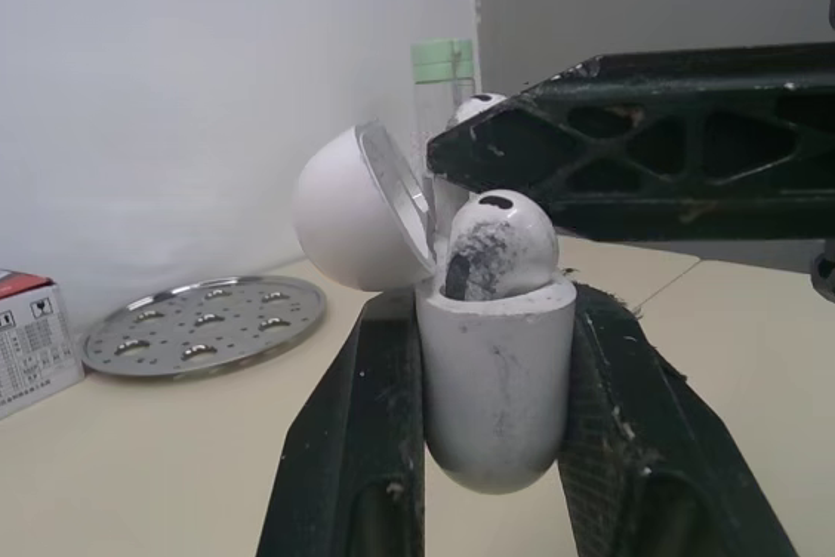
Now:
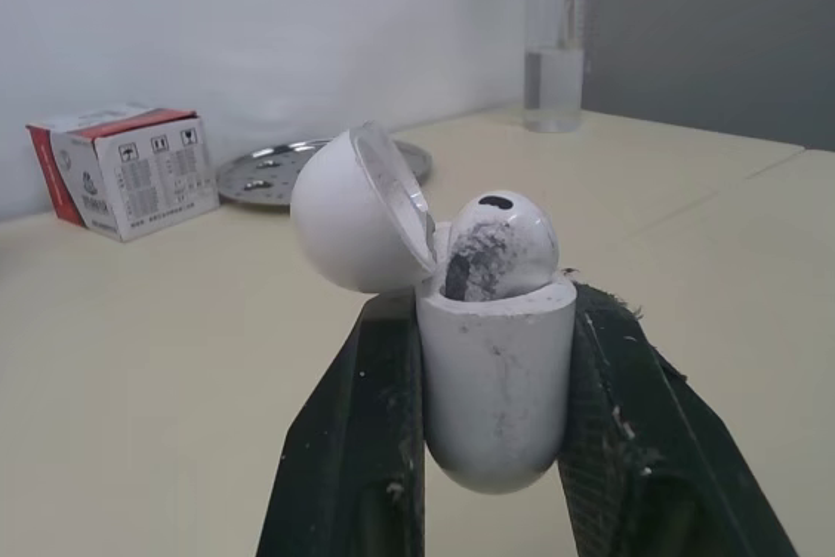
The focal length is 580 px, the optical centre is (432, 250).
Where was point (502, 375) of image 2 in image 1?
moved
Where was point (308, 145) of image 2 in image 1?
[196, 289]
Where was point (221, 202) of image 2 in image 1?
[86, 373]
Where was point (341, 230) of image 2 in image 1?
moved
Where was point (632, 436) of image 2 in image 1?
on the gripper
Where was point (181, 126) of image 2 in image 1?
[31, 297]
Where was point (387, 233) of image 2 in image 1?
moved
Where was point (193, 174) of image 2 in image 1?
[48, 347]
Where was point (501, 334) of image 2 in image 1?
moved
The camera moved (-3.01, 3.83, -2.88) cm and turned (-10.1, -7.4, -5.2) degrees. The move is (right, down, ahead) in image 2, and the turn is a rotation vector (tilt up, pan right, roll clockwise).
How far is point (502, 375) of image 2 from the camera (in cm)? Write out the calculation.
Same point in image 1: it moved, so can't triangulate
Depth by eye ≈ 7.1 cm
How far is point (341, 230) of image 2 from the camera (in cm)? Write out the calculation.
Same point in image 1: it moved, so can't triangulate
Depth by eye ≈ 7.2 cm
